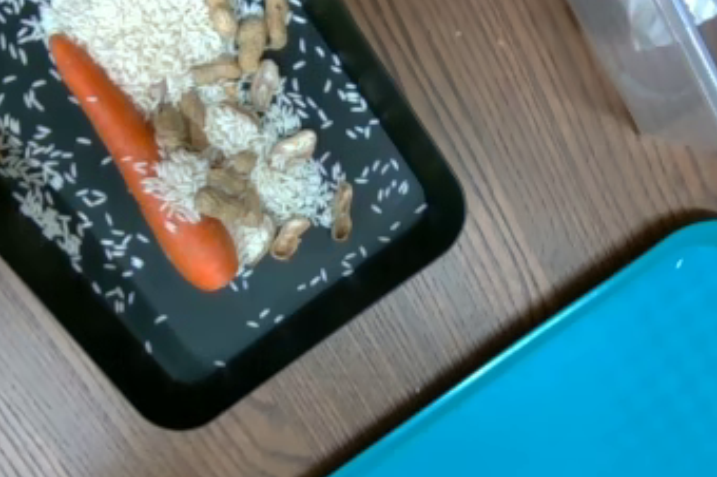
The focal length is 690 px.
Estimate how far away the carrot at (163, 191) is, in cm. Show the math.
Actual size: about 13.4 cm
Edge pixels: (65, 36), (223, 285)
Apparent size = sqrt((223 - 65)^2 + (285 - 36)^2) = 295 px
Depth = focal length * actual size / apparent size = 690 * 13.4 / 295 = 31.3 cm
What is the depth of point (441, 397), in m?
0.374
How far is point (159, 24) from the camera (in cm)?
31.2
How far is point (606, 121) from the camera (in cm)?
35.1
